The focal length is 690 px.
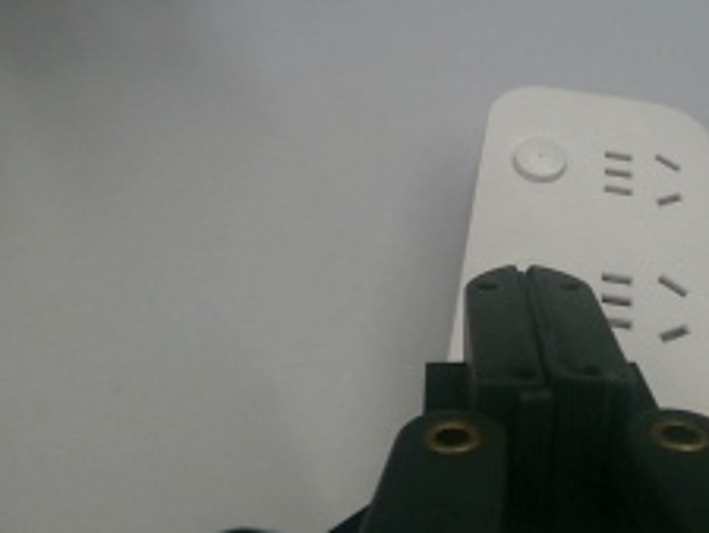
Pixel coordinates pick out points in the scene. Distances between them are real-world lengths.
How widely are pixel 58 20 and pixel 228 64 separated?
0.227ft

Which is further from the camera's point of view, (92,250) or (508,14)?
(508,14)

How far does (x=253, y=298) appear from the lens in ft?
0.668

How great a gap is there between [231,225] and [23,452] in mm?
83

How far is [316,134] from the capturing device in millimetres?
240

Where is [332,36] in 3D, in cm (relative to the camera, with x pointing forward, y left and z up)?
(26.9, 0.8, 8.8)

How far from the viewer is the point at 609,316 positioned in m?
0.159

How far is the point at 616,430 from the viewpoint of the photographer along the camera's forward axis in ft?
0.234

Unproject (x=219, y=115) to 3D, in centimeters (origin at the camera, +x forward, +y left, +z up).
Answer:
(24.5, 4.6, 5.2)

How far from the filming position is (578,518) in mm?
74

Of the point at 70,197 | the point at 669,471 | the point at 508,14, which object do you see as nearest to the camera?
the point at 669,471

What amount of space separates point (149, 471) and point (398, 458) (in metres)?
0.126

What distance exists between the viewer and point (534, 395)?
0.074 metres

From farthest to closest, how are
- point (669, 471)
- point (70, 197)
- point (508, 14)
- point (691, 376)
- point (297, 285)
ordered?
point (508, 14) > point (70, 197) > point (297, 285) > point (691, 376) > point (669, 471)

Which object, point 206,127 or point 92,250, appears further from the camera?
point 206,127

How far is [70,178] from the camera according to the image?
0.757 feet

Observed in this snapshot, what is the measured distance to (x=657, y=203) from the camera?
6.96 inches

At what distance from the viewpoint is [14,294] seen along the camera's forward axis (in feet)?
0.679

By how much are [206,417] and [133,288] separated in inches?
1.86

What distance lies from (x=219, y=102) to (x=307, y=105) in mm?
31

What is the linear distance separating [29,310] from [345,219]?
0.093 m

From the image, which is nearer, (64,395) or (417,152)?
(64,395)

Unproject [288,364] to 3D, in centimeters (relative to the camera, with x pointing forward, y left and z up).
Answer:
(19.1, 1.7, -2.7)
